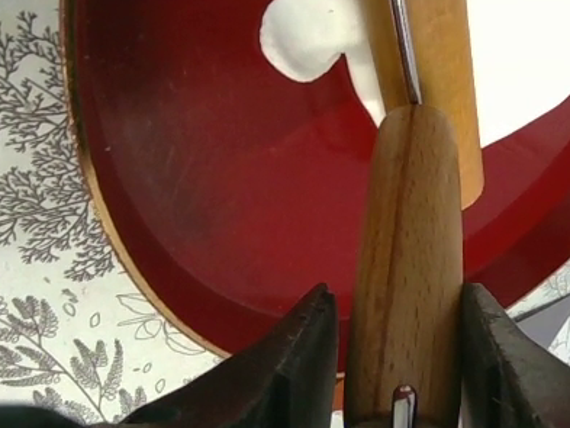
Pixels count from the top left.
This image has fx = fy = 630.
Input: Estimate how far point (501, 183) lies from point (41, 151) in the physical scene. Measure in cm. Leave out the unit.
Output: 19.9
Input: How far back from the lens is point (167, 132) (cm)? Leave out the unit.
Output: 18.2
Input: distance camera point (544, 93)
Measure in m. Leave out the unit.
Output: 0.231
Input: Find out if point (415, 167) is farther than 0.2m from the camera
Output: No.
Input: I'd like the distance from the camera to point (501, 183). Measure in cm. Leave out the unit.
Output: 28.7
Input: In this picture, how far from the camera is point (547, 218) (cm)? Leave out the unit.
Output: 31.8
